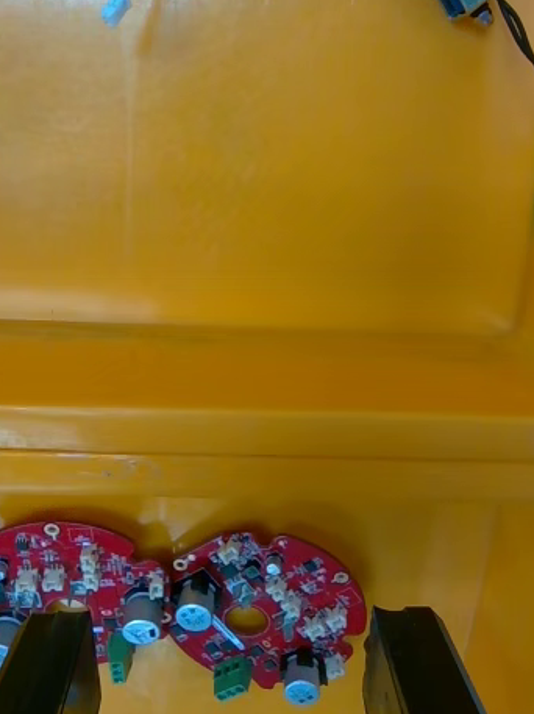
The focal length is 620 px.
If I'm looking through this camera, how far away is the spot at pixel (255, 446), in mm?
About 185 mm.
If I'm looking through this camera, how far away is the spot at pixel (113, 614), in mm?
About 270 mm.
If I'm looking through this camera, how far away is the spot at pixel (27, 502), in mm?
About 253 mm.
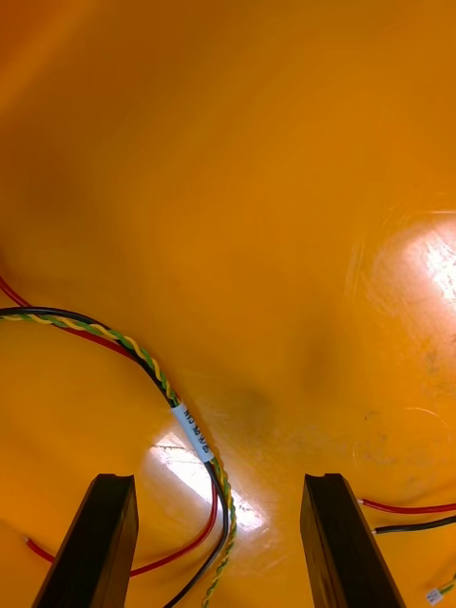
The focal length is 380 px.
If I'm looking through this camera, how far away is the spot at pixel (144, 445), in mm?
About 124 mm.
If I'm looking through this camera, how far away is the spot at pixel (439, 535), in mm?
About 136 mm.
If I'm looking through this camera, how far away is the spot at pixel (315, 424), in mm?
About 120 mm.
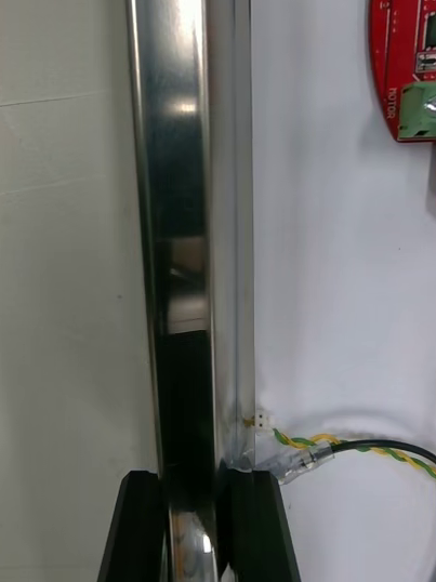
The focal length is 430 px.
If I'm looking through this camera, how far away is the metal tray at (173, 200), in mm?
About 70 mm.
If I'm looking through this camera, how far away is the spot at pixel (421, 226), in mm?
About 99 mm.
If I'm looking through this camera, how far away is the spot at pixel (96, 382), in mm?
About 111 mm.
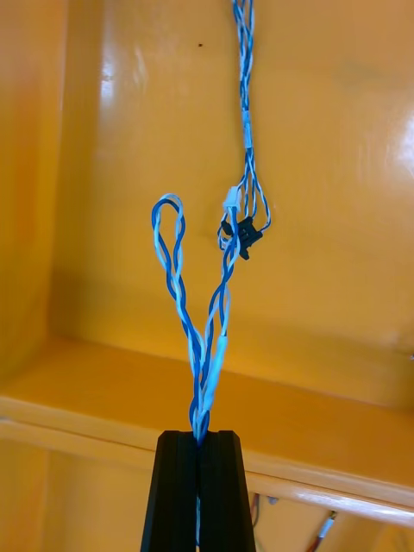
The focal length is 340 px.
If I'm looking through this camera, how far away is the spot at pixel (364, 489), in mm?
About 196 mm.
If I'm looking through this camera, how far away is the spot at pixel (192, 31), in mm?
About 179 mm.
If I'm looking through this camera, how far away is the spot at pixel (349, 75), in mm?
About 179 mm.
